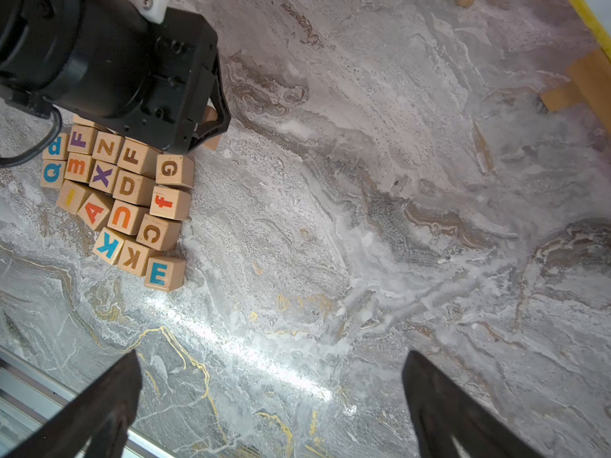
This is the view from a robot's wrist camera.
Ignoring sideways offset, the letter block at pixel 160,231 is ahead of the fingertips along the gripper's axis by 18.0 cm.
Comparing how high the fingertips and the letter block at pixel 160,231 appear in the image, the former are lower.
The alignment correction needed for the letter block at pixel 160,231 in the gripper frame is 11.4 cm to the left and 5.0 cm down.
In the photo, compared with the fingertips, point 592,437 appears lower.
